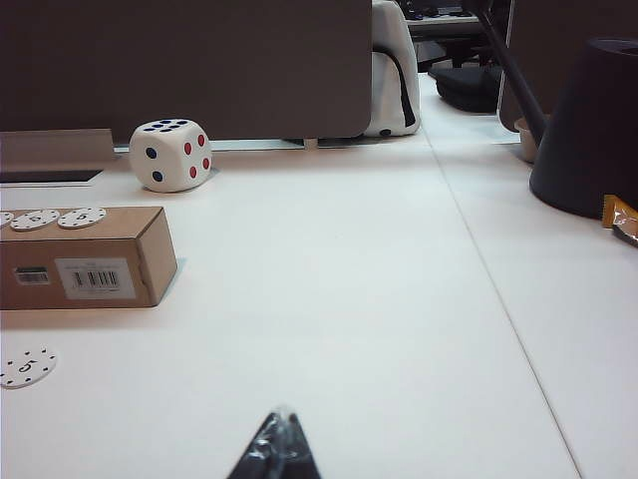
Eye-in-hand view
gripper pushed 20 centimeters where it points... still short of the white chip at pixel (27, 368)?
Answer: no
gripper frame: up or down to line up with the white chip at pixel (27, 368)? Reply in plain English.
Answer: To aim directly at the white chip at pixel (27, 368), the end effector must shift, in its own frame, down.
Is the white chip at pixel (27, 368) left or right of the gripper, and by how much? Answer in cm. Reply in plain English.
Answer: The left/right displacement of the white chip at pixel (27, 368) relative to the tool tip is 21.0 centimeters left.
